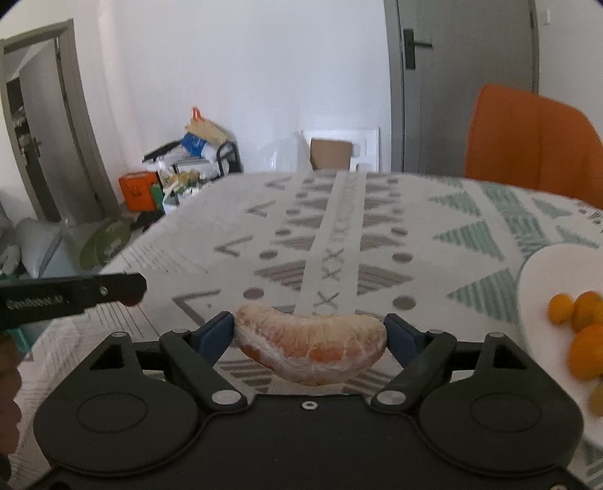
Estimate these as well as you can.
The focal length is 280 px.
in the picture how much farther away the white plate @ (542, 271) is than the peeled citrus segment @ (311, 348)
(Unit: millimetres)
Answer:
71 mm
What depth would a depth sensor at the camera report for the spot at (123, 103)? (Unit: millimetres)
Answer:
1760 mm
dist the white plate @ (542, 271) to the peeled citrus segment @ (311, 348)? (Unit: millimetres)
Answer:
207 mm
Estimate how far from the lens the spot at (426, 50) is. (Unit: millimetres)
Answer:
1120 mm
